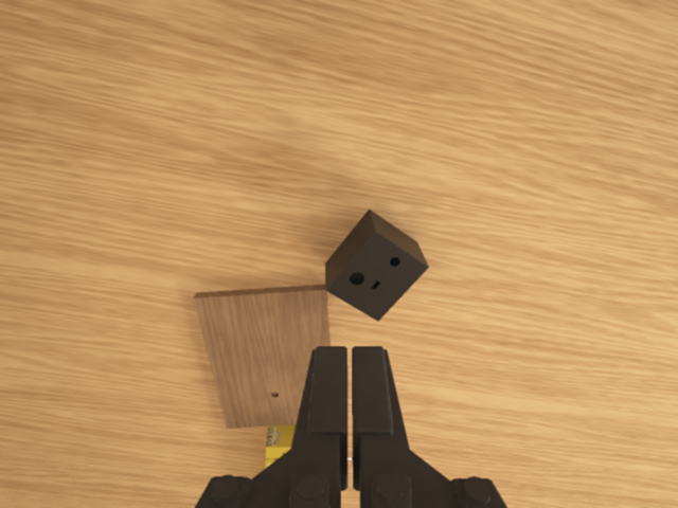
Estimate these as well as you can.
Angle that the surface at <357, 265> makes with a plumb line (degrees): 89
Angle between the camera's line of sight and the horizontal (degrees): 62
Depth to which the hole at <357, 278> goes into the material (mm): 10
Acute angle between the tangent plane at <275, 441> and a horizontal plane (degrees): 88
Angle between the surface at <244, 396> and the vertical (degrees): 90
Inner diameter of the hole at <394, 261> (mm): 11
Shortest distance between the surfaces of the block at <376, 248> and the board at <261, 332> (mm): 22
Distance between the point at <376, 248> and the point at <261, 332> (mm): 189
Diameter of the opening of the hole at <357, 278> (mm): 15
